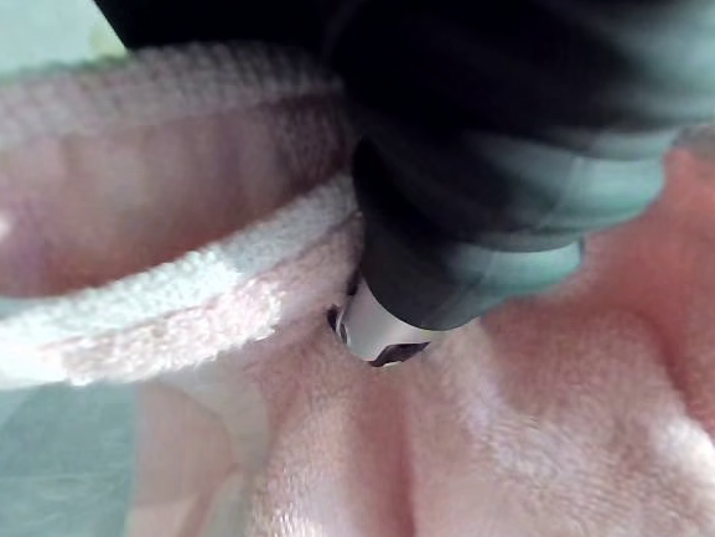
Seen from the camera, point (x=149, y=530) lies at a depth of 0.128 m.
The range from the camera to point (x=404, y=164) is 0.063 m.
The photo places point (x=439, y=315) at a depth of 0.070 m.
The depth of point (x=469, y=392) exceeds that of point (x=557, y=232) by 0.029 m.
Seen from the camera, point (x=336, y=461) lies at a depth of 0.097 m.
The Euclidean distance from point (x=469, y=392) to point (x=336, y=461) measures 0.040 m.
The camera sees point (x=560, y=236) at a depth of 0.060 m.
